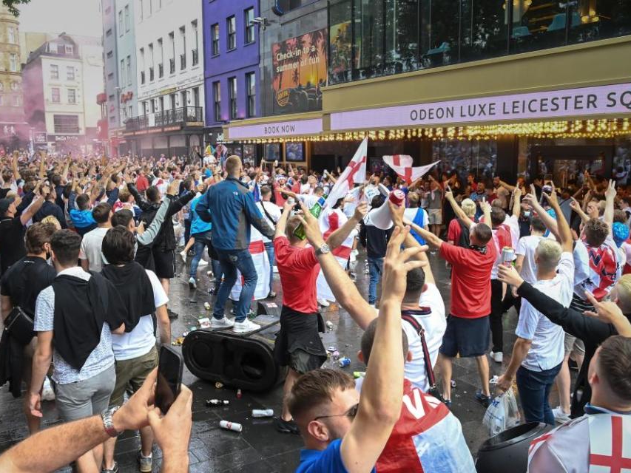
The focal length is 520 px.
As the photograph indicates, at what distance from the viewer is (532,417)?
417 cm

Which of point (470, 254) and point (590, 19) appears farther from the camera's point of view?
point (590, 19)

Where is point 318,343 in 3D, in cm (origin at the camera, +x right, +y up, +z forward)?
(3, -100, 484)

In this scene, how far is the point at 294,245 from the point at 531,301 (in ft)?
7.53

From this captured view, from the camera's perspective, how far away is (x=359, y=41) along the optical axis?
1678cm

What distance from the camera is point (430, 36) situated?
14.5 meters

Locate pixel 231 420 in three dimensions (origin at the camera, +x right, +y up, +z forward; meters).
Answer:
(-0.80, -1.76, 4.93)

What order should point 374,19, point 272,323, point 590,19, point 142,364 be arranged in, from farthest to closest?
point 374,19
point 590,19
point 272,323
point 142,364

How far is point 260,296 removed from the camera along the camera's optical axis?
8.63m

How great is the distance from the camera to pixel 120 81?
4399cm

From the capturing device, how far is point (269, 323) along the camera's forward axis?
616cm

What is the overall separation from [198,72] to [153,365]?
97.6 ft

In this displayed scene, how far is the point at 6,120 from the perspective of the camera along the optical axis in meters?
63.7

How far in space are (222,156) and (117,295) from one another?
2409cm

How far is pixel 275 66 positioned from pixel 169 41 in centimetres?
1394

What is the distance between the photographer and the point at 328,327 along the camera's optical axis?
24.5ft

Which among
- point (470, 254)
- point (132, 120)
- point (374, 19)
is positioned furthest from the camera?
point (132, 120)

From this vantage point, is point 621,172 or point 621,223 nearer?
point 621,223

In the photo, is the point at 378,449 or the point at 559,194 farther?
the point at 559,194

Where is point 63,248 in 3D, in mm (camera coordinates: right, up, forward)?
(-1757, -85, 3600)

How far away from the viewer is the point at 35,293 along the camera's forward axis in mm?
4295

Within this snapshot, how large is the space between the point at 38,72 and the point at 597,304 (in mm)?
78879

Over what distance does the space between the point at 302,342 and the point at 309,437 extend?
9.64 ft
